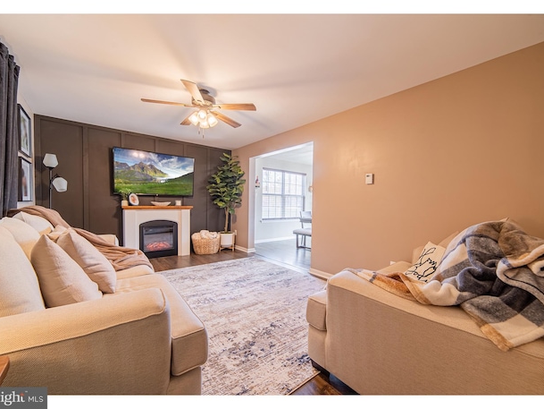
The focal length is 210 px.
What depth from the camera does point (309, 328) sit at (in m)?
1.40

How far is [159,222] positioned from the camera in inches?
161

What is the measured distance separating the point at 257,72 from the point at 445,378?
2.44 metres

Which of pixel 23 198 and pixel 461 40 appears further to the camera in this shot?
pixel 23 198

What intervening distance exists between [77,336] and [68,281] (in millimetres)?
469

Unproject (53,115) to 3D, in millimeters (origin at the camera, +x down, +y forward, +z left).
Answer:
(-1351, 3159, 3344)

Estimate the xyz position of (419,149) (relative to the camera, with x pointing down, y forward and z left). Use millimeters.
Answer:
(-566, 2242, -1520)

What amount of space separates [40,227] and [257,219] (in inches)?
163

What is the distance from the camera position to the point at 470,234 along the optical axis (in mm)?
1259

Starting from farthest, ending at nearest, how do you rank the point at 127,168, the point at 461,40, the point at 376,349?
the point at 127,168 → the point at 461,40 → the point at 376,349

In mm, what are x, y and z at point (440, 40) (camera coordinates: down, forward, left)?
(-1216, 1613, -1250)

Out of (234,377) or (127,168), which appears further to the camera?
(127,168)

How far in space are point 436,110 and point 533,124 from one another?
673 millimetres

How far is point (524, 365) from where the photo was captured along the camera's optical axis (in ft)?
2.59

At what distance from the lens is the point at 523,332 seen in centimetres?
81

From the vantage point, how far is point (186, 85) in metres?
1.88

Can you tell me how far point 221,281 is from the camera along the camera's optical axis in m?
2.86

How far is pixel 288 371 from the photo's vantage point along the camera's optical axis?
53.9 inches

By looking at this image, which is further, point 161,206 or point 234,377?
point 161,206

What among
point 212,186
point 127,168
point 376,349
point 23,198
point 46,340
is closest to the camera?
point 46,340

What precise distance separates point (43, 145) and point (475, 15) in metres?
5.17

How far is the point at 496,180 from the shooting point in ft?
6.03

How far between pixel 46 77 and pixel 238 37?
211cm
